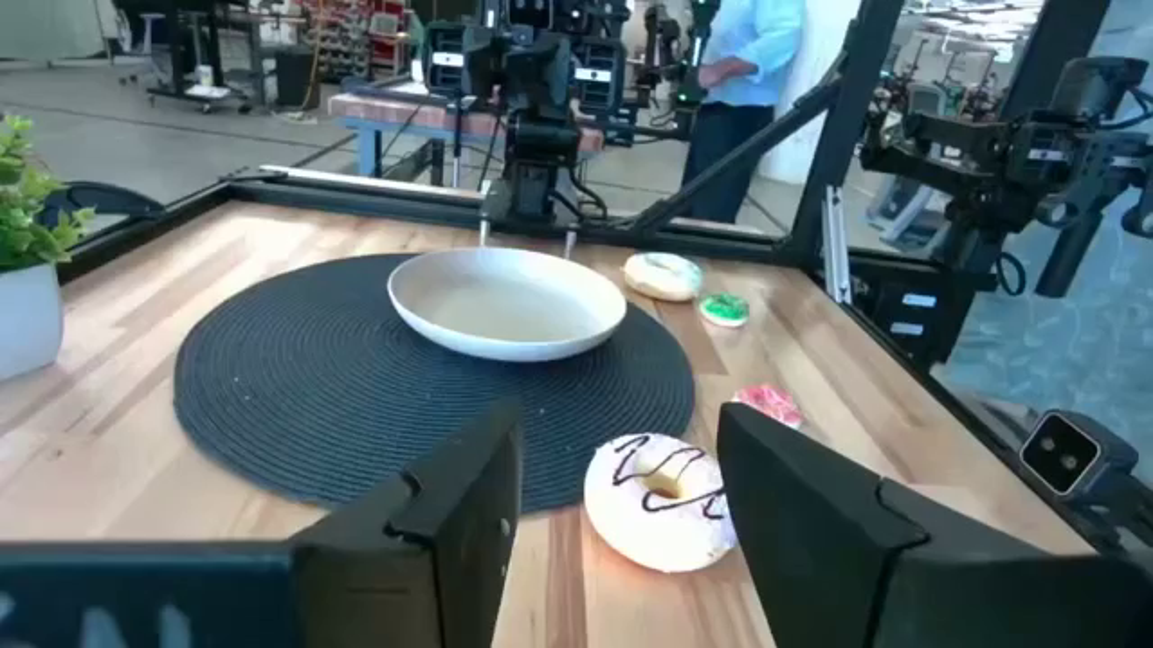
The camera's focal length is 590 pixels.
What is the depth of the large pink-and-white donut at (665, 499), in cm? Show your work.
True span ≈ 8.2 cm
Edges: (638, 435), (673, 571)
Apparent span = √((673 − 638)² + (571 − 435)²) = 140 px
Distance = focal length × true span / apparent span = 590 × 8.2 / 140 = 34.6 cm
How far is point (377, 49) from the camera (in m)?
4.844
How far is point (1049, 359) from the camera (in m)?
2.560
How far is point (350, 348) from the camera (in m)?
0.465
